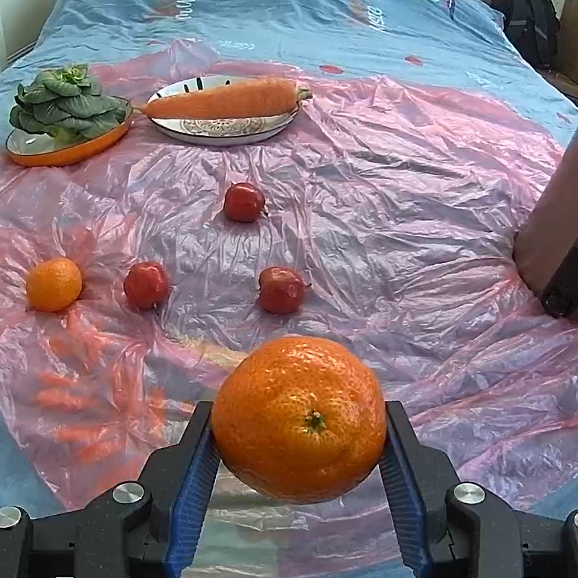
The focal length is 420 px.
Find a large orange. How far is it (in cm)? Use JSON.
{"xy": [301, 420], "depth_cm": 9.1}
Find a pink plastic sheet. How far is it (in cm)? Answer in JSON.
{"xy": [361, 224], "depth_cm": 35.9}
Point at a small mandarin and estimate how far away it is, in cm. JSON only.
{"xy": [54, 285], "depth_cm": 27.0}
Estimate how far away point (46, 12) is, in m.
1.122
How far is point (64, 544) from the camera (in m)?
0.063
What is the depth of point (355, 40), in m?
0.819
